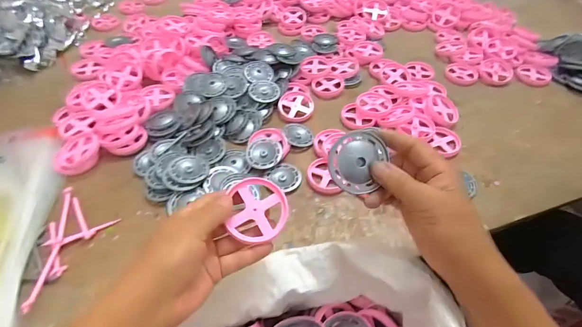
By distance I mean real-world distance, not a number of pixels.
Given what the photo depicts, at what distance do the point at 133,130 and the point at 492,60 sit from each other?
2.450 ft

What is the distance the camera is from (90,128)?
0.555 m

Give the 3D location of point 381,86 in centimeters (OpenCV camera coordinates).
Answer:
(18.2, -15.4, 65.3)

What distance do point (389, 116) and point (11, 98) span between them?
75.2cm

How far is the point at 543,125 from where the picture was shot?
58.5 centimetres

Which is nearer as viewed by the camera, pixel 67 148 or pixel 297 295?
pixel 297 295

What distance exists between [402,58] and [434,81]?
4.22 inches

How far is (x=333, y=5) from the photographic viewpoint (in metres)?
0.857

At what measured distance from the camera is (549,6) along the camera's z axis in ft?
3.660

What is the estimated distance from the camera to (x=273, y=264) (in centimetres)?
36.6

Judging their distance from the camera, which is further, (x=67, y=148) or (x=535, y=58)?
(x=535, y=58)

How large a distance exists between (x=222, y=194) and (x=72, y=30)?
2.514 feet

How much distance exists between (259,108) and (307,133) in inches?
4.16

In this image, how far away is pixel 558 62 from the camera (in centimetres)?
71.6

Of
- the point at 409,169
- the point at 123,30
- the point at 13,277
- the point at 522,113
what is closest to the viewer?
the point at 409,169

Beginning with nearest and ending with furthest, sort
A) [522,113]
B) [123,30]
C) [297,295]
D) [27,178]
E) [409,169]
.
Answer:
[409,169]
[297,295]
[27,178]
[522,113]
[123,30]

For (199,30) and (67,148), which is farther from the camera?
(199,30)

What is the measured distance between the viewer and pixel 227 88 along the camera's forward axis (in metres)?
0.615

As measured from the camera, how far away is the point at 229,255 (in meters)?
0.297

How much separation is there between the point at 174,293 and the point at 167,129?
388 mm

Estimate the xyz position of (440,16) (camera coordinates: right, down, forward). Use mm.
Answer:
(385, -381, 837)

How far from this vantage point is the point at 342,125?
1.975ft

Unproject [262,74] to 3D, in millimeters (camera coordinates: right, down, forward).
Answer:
(-57, -177, 645)
